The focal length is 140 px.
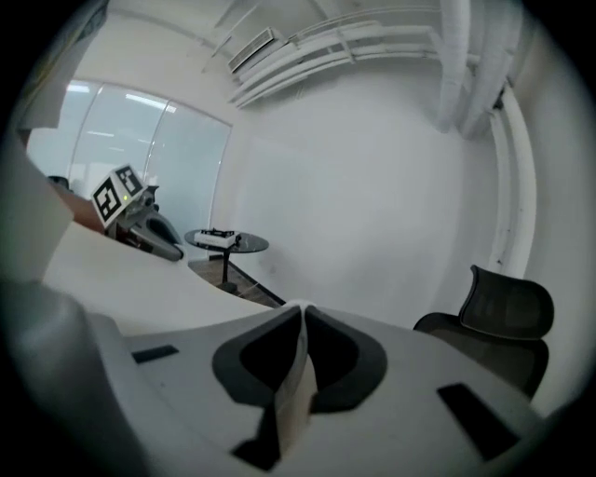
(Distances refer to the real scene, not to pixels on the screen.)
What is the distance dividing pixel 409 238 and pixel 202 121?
3016mm

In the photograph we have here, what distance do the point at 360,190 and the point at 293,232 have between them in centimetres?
77.6

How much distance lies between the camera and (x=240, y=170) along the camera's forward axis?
83.71 inches

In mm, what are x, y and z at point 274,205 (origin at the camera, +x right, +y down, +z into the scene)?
(-332, -383, 1657)

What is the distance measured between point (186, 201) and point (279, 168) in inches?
59.72

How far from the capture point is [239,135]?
6.723 feet

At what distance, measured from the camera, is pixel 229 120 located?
71.95 inches

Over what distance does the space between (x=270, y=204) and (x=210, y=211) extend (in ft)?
3.892

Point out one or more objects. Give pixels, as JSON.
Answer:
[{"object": "cloth", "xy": [291, 391]}]

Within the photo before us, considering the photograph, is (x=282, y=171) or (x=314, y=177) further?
(x=282, y=171)

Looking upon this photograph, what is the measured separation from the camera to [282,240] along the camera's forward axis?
157.1cm

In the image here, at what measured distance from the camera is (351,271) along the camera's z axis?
112.9cm

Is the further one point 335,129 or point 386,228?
point 335,129

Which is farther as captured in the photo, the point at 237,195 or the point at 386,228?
the point at 237,195

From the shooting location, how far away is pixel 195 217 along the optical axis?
190.0cm

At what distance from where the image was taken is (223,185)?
6.946ft

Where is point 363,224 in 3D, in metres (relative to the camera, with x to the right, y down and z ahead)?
(0.500, -0.105, 1.077)

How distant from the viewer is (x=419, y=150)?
0.793 m
